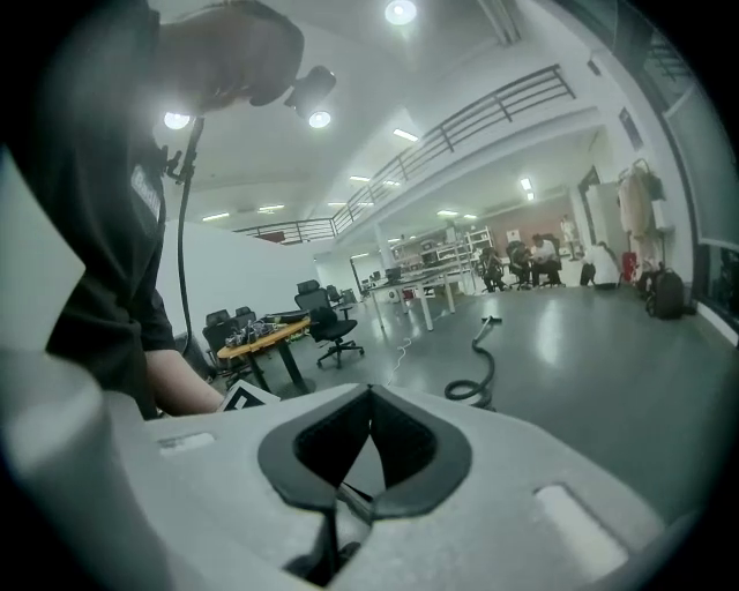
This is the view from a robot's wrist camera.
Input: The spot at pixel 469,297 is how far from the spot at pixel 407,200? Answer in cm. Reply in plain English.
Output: I get 242 cm.
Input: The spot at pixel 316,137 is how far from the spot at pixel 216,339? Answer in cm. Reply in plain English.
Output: I get 502 cm.
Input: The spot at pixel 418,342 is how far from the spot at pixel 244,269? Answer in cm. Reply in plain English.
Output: I get 364 cm.
